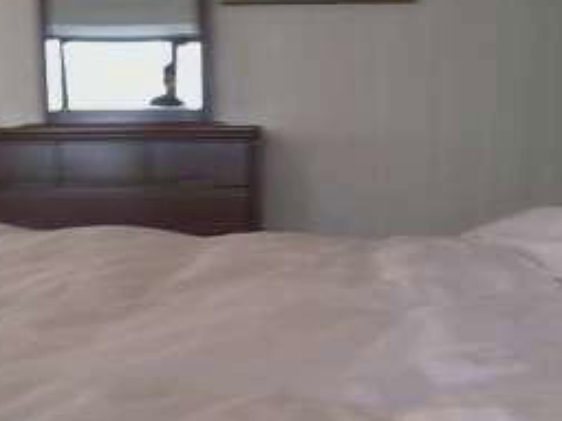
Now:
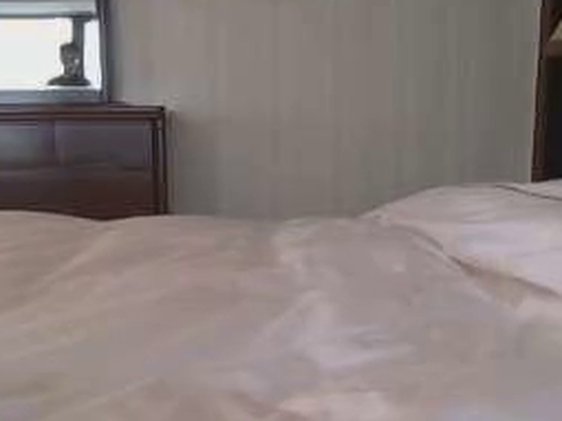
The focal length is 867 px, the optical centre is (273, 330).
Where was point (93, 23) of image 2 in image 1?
[193, 44]
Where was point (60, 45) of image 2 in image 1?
[164, 66]
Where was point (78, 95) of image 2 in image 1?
[176, 115]
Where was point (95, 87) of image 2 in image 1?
[193, 106]
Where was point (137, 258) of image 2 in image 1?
[242, 273]
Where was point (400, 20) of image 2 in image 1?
[497, 40]
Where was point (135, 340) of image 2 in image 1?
[249, 351]
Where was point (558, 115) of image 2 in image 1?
out of view
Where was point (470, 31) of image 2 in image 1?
out of view
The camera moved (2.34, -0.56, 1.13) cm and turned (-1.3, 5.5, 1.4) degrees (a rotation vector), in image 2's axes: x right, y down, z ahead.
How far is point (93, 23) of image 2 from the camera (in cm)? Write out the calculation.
Same point in image 1: (193, 44)
Lens distortion: small
With the camera's turn undone = (193, 44) rotated by (1.3, -5.5, -1.4) degrees = (100, 21)
Parallax in x = 100 - 93 = 7 px, too small to triangulate
Depth ≈ 351.0 cm
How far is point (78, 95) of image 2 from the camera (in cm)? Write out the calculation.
Same point in image 1: (176, 115)
Lens distortion: small
With the camera's turn undone = (176, 115) rotated by (1.3, -5.5, -1.4) degrees = (84, 94)
Parallax in x = 84 - 78 = 6 px, too small to triangulate
Depth ≈ 357.7 cm
